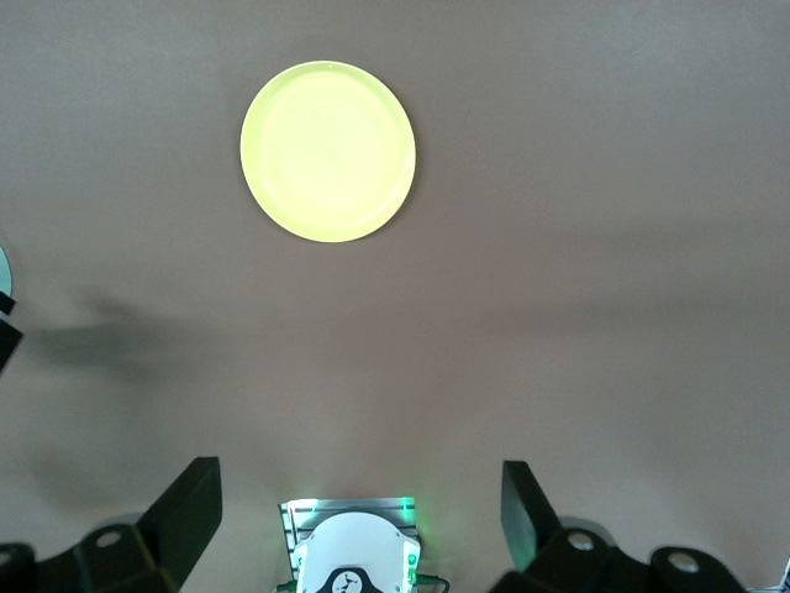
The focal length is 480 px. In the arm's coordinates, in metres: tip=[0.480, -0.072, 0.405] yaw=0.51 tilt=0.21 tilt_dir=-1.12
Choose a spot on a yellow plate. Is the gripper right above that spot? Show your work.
Yellow plate: pixel (327, 136)
Where the gripper would land: (388, 234)
Error right in the image: about -0.064 m
Error up in the image: about 0.109 m
Image right, in the arm's axes = (cos(yaw), sin(yaw)) = (cos(0.51), sin(0.51)) = (0.873, 0.488)
Image up, in the arm's axes = (-sin(yaw), cos(yaw)) = (-0.488, 0.873)
Move = error right * image right + error up * image up = -0.064 * (0.873, 0.488) + 0.109 * (-0.488, 0.873) = (-0.109, 0.064) m
New position = tip + move = (0.480, -0.072) + (-0.109, 0.064) = (0.371, -0.008) m
Length of the move = sqrt((-0.109)^2 + 0.064^2) = 0.126 m
Lined up (within 0.02 m)? 0.126 >= 0.02, so no
